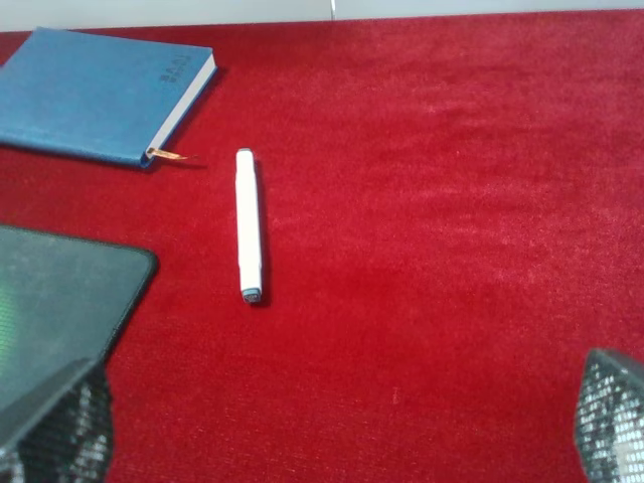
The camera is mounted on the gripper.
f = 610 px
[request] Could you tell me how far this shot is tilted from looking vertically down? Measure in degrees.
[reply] about 40°
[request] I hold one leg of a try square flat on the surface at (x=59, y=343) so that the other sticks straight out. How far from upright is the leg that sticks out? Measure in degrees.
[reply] about 1°
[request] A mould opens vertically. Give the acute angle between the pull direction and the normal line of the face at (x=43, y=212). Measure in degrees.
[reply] about 0°
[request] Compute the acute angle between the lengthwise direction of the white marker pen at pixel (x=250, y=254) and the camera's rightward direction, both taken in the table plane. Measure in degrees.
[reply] about 84°
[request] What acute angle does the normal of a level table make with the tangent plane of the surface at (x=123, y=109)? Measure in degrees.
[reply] about 89°
